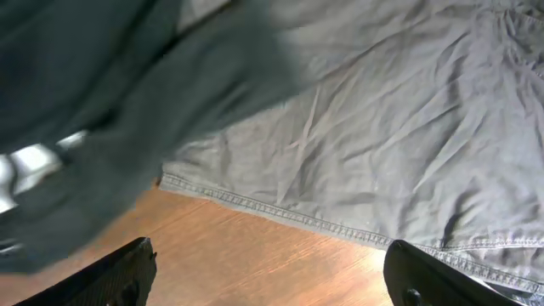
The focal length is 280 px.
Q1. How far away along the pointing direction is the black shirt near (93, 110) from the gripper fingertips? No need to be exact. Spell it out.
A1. nine inches

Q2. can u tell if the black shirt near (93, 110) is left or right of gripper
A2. left

